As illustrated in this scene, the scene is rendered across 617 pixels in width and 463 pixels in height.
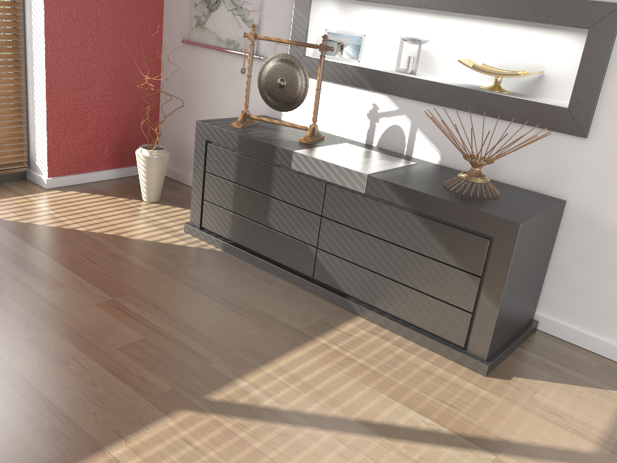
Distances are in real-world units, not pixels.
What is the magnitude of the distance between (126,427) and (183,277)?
104 centimetres

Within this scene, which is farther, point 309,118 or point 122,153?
point 122,153

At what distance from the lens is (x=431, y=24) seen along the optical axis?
3053 millimetres

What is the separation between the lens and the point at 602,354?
101 inches

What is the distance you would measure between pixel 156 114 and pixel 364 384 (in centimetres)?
266

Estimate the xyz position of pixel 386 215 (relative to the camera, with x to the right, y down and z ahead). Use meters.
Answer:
(0.31, -0.06, 2.48)

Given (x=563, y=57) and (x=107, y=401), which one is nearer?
(x=107, y=401)

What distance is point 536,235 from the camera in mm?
2319

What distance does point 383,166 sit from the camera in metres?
2.65

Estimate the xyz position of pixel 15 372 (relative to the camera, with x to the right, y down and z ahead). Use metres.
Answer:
(-0.94, 0.45, 1.99)

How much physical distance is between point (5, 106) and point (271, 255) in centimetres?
185

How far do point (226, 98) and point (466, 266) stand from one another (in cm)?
201

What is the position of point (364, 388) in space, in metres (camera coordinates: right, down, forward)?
(0.20, 0.55, 2.15)

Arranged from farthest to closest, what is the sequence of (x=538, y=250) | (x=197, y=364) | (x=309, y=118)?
1. (x=309, y=118)
2. (x=538, y=250)
3. (x=197, y=364)

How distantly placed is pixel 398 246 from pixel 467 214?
334 mm

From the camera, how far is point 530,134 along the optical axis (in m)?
2.60

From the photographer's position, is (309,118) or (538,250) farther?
(309,118)

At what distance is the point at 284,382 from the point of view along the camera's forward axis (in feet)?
6.97

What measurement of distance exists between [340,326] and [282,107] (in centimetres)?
113

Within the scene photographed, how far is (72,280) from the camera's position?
263 centimetres

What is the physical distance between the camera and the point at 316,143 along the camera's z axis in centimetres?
293

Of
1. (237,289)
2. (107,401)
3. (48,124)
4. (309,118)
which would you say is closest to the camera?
(107,401)

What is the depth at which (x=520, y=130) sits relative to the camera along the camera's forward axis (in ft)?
8.62
